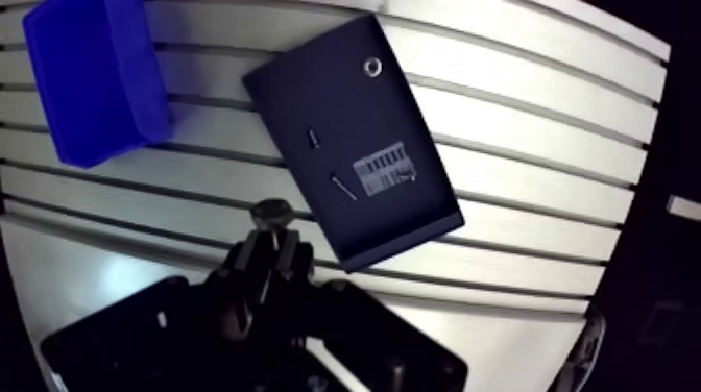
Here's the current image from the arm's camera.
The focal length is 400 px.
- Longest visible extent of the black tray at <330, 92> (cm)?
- Looks like 21.1 centimetres.
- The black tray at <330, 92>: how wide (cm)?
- Best guess: 12.9 centimetres.
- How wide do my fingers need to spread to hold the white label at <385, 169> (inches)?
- I'd estimate 1.4 inches.
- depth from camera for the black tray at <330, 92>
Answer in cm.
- 34.8 centimetres from the camera.
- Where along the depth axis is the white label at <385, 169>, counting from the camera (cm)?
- I'd say 37.1 centimetres.
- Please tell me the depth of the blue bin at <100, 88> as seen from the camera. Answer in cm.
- Approximately 34.8 centimetres.
